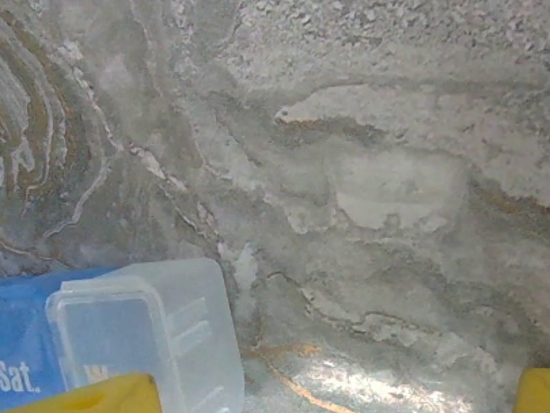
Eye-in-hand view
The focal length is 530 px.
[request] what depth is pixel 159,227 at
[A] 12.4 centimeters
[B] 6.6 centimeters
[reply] A
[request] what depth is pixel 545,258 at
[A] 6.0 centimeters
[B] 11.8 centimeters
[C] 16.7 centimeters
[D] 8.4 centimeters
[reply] D
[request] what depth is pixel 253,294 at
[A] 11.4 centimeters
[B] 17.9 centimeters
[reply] A
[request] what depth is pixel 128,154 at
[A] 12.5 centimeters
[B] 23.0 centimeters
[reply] A
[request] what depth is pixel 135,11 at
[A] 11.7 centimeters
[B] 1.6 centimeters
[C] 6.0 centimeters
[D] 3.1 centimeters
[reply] A
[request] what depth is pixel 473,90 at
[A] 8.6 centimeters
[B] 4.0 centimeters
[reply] A
